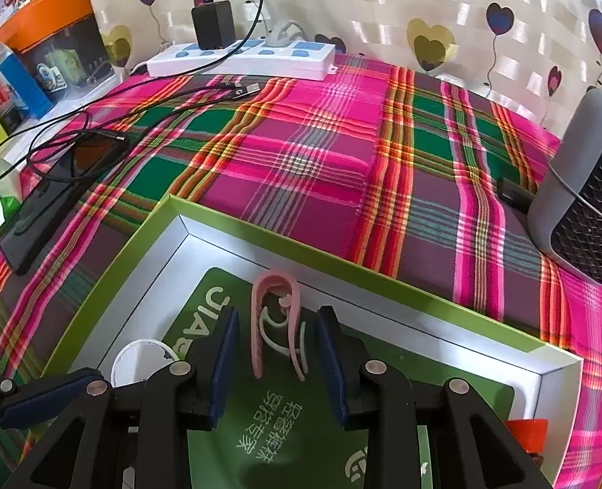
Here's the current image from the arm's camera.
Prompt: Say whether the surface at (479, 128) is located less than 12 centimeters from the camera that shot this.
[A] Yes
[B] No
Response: B

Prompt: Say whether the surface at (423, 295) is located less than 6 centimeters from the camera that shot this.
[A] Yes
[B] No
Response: B

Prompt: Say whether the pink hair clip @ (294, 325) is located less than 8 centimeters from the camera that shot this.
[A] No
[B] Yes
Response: A

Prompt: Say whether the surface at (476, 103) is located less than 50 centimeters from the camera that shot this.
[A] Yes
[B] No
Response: A

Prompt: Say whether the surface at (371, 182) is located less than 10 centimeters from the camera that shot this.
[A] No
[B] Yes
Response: A

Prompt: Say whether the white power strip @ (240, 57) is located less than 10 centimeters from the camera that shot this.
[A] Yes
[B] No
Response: B

